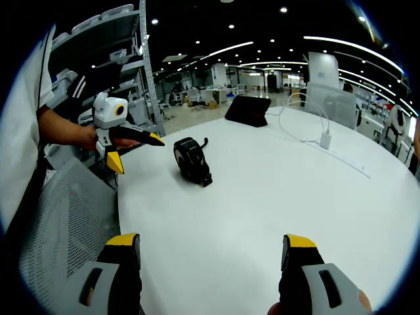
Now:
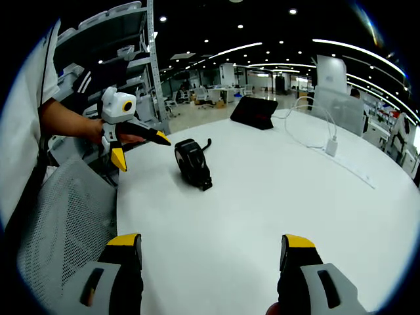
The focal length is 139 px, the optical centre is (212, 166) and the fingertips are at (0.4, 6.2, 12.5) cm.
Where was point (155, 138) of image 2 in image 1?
[150, 140]
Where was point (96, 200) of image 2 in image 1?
[97, 203]
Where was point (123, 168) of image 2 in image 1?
[120, 171]
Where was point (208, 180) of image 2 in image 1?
[208, 176]
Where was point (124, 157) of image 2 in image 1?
[120, 160]
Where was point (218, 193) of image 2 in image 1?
[218, 189]
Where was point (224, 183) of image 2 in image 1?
[223, 179]
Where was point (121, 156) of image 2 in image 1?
[117, 159]
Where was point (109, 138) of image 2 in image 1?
[103, 143]
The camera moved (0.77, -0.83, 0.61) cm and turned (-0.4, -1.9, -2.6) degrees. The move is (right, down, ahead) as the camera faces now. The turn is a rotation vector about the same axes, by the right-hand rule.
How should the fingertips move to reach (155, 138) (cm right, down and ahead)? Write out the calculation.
Match in image 1: (150, 140)
Lens distortion: small
Without the rotation = (150, 140) rotated by (0.4, 1.9, 2.6) degrees = (157, 137)
Shift in x = 157 - 155 = 2 px, too small to triangulate
Estimated depth: about 29.8 cm
Right of the camera: about -13.0 cm
Down from the camera: about -6.6 cm
Offset = (right, down, depth) - fingertips = (-13.0, -6.6, 29.8) - (0.4, 6.2, 12.5) = (-13.4, -12.8, 17.3) cm
Between the fingers? no
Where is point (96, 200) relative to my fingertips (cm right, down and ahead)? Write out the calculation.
Match in image 1: (97, 203)
Lens distortion: too large to triangulate
Estimated depth: about 21.7 cm
Right of the camera: about -24.9 cm
Down from the camera: about 7.3 cm
Offset = (right, down, depth) - fingertips = (-24.9, 7.3, 21.7) - (0.4, 6.2, 12.5) = (-25.3, 1.1, 9.2) cm
Between the fingers? no
